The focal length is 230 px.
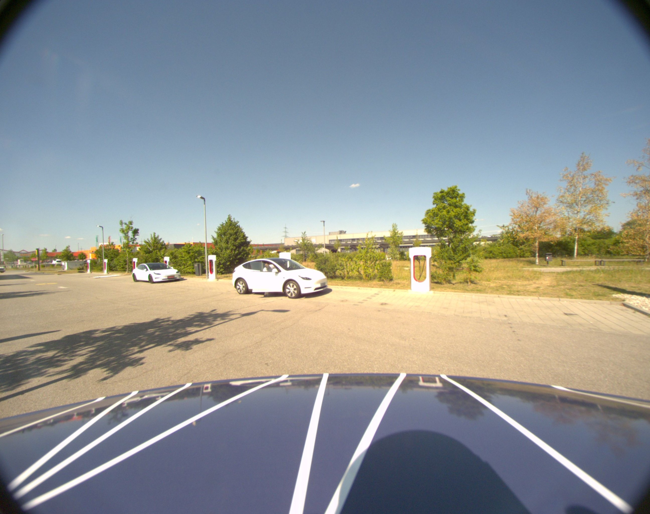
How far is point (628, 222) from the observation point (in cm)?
1665

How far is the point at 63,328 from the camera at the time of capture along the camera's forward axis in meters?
5.93

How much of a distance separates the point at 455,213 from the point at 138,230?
32256mm

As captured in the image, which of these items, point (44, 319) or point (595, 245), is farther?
point (595, 245)

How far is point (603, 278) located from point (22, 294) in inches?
1200

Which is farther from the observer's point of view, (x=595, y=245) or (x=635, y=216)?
(x=595, y=245)

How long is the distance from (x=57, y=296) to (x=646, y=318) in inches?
863

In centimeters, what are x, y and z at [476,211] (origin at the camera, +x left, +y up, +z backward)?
(-886, 279, -1344)

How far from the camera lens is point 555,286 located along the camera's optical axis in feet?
32.0

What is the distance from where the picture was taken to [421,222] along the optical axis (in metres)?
15.1

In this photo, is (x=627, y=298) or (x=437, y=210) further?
(x=437, y=210)

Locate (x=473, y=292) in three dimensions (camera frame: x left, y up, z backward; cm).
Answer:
(-609, -135, -943)

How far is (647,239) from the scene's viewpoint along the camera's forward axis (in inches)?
636

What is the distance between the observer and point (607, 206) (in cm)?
1917

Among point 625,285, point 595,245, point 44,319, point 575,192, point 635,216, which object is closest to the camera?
point 44,319

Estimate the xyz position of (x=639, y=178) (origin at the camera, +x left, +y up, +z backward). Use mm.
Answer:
(-23336, 6040, -17006)

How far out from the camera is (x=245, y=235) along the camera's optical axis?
80.0ft

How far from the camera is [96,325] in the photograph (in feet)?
20.3

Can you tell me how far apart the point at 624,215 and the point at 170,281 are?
1380 inches

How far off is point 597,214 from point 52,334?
3175 centimetres

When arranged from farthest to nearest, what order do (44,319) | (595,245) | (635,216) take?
(595,245)
(635,216)
(44,319)

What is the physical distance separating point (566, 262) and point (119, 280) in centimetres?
3915

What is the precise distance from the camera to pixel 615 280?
10353 millimetres
